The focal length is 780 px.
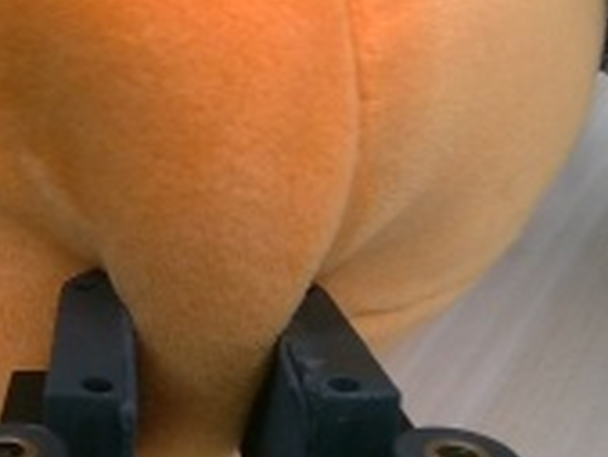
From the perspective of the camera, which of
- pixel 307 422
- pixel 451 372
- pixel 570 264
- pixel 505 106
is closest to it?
pixel 307 422

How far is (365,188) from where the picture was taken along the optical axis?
92 mm

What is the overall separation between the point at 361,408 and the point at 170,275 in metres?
0.024

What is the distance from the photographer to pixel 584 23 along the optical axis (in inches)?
4.53

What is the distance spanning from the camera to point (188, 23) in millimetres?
90

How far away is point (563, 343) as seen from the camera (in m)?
0.191

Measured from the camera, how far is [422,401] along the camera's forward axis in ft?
0.567

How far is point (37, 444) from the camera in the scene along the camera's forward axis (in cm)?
6.7

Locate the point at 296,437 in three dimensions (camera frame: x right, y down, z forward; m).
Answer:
(-0.001, 0.021, 0.079)

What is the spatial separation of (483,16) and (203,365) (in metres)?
0.060

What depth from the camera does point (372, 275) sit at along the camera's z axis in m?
0.111

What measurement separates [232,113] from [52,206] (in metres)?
0.024

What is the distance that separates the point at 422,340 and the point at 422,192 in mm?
90

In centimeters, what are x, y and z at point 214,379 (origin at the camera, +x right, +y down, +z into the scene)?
(-1.1, 1.8, 9.1)

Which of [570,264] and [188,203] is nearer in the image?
[188,203]

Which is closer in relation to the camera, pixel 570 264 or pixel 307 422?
pixel 307 422

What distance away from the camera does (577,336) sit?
193 mm

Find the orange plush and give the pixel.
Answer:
(170,80)
